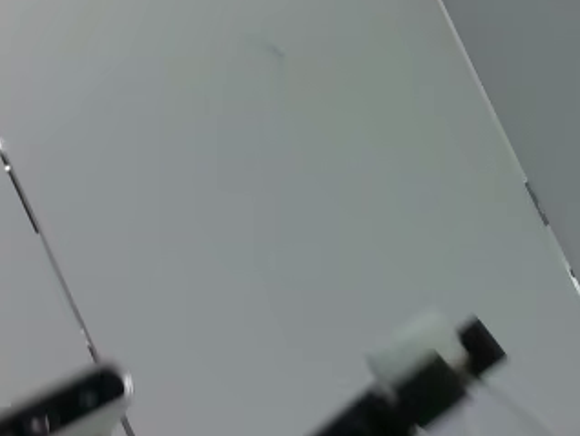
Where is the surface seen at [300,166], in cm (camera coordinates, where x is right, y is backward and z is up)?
(0.8, -93.2, 4.3)

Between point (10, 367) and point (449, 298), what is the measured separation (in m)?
0.36

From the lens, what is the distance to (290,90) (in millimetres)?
938

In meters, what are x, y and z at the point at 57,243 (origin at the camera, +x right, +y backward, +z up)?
(-0.179, -0.878, -0.019)

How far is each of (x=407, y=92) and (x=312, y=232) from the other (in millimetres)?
154

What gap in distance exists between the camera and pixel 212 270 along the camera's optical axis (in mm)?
904

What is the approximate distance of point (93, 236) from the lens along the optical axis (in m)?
0.88

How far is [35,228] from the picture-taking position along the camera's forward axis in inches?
34.38

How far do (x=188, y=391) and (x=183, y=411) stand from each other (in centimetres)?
1.6

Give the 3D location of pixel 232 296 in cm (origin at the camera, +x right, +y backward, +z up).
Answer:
(-4.6, -90.5, -6.3)

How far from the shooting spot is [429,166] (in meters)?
0.96

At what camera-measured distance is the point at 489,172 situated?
0.97 metres

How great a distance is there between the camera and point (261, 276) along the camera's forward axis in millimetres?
913

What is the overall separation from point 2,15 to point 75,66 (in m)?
0.07

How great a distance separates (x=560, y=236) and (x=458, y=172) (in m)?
0.11

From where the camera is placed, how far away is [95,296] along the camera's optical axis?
2.884ft

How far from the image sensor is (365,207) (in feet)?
3.09

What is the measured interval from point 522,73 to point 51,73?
387mm
